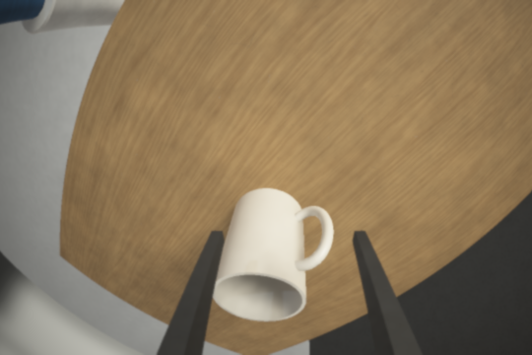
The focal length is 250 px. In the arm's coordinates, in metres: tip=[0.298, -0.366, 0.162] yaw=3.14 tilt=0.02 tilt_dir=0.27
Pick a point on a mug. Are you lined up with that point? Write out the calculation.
Mug: pixel (270, 253)
Where the gripper would land: (291, 145)
Offset right in the picture: about -0.016 m
Offset up in the picture: about -0.053 m
Picture right, in the arm's axes = (cos(yaw), sin(yaw)) = (cos(3.14), sin(3.14)) = (-1.000, 0.002)
Picture up, in the arm's axes = (-sin(yaw), cos(yaw)) = (-0.002, -1.000)
Move = offset right * picture right + offset up * picture up = -0.016 * (-1.000, 0.002) + (-0.053) * (-0.002, -1.000) = (0.016, 0.053) m
Goal = tip + move = (0.298, -0.366) + (0.016, 0.053) = (0.314, -0.313) m
Length of the move = sqrt(0.016^2 + 0.053^2) = 0.055 m
Lined up (within 0.02 m)? 0.055 >= 0.02, so no
